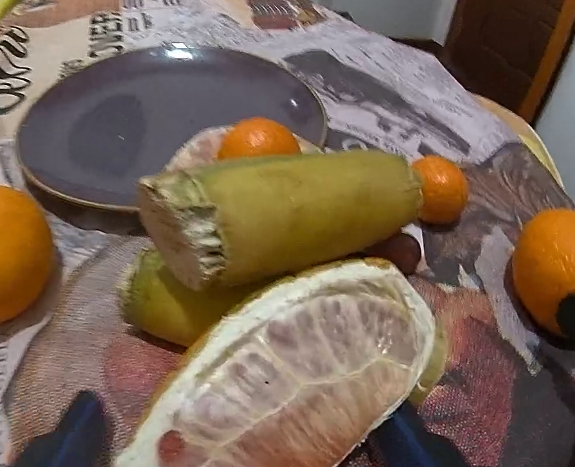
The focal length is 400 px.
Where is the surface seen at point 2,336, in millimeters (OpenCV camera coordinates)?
(-113, 38, 124)

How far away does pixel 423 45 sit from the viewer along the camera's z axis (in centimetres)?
215.0

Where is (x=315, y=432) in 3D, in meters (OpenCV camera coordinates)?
(0.008, 0.049, 0.090)

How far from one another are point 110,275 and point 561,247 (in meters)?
0.20

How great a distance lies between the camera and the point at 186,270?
100 mm

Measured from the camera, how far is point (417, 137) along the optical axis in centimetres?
26.2

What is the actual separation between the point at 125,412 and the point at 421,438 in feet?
0.30

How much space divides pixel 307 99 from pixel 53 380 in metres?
0.23

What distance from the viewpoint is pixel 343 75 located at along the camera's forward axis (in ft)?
1.05

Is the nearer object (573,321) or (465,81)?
(573,321)

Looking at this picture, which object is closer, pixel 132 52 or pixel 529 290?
pixel 529 290

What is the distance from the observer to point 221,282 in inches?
3.95

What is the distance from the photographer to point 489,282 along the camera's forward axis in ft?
0.58

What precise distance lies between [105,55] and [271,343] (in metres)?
0.42

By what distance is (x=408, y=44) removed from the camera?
6.883 feet

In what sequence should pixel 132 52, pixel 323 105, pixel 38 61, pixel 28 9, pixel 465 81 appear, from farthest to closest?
pixel 465 81 > pixel 28 9 > pixel 38 61 > pixel 132 52 > pixel 323 105

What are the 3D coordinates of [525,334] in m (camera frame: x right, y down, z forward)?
(0.113, 0.042, 0.157)

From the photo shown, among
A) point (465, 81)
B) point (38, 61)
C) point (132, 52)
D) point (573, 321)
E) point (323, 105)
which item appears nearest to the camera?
point (573, 321)

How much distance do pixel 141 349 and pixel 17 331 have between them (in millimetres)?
55

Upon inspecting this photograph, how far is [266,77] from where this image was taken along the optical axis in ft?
0.91

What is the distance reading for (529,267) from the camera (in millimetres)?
160

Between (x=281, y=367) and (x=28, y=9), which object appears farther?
(x=28, y=9)

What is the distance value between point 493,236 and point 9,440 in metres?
0.25
